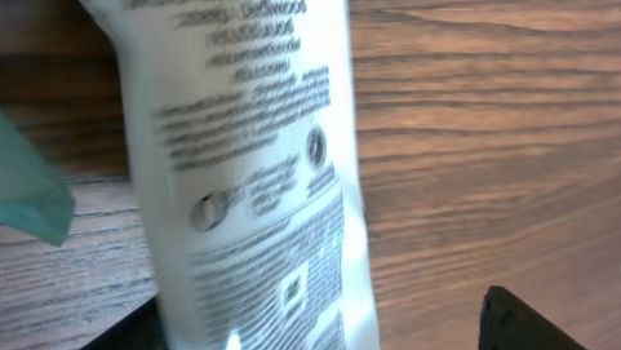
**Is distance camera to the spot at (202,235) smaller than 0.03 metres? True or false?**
false

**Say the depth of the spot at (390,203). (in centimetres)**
Looks like 15 centimetres.

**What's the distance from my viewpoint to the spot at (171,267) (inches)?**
Roughly 3 inches.

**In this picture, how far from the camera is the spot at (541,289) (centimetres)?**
I'd estimate 21 centimetres.

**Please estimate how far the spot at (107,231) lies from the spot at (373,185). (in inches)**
It comes to 3 inches.

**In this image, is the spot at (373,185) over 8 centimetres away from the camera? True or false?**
true

